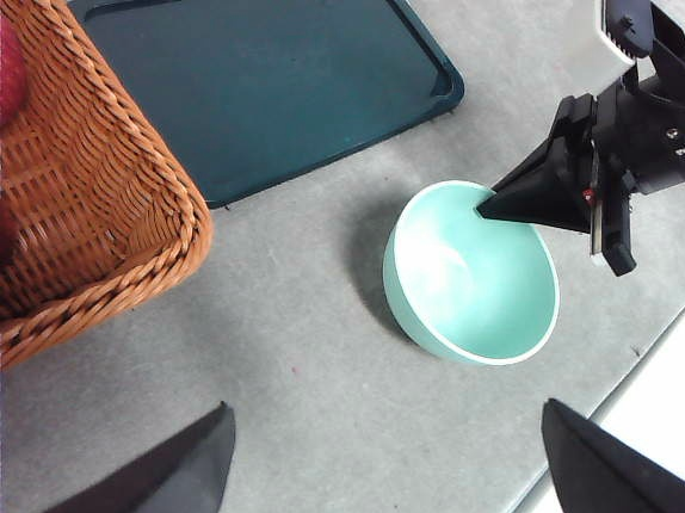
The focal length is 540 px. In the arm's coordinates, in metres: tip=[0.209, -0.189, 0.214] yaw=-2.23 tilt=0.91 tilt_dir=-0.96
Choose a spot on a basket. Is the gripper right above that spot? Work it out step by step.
Basket: at (82, 204)
Where the gripper would land: (260, 512)
Offset right in the picture ≈ -0.116 m
Offset up in the picture ≈ 0.148 m
Picture right, in the arm's axes = (cos(yaw), sin(yaw)) = (cos(-2.23), sin(-2.23)) = (-0.612, -0.790)
Picture up, in the arm's axes = (-sin(yaw), cos(yaw)) = (0.790, -0.612)
Move = offset right × picture right + offset up × picture up = -0.116 × (-0.612, -0.790) + 0.148 × (0.790, -0.612) = (0.188, 0.001) m
Target = tip + move = (0.209, -0.189) + (0.188, 0.001) = (0.397, -0.188) m
Distance to move = √(0.188² + 0.001²) = 0.188 m
Lined up (within 0.02 m)? 0.188 ≥ 0.02, so no
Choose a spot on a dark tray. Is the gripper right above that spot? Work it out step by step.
Dark tray: at (276, 82)
Where the gripper would land: (260, 512)
Offset right in the picture ≈ -0.025 m, ignoring height (the point only appears right of the landing spot because of the viewpoint)
Offset up in the picture ≈ 0.282 m
Picture right, in the arm's axes = (cos(yaw), sin(yaw)) = (cos(-2.23), sin(-2.23)) = (-0.612, -0.790)
Picture up, in the arm's axes = (-sin(yaw), cos(yaw)) = (0.790, -0.612)
Move = offset right × picture right + offset up × picture up = -0.025 × (-0.612, -0.790) + 0.282 × (0.790, -0.612) = (0.238, -0.153) m
Target = tip + move = (0.209, -0.189) + (0.238, -0.153) = (0.447, -0.342) m
Distance to move = √(0.238² + (-0.153)²) = 0.283 m
Lined up (within 0.02 m)? 0.283 ≥ 0.02, so no
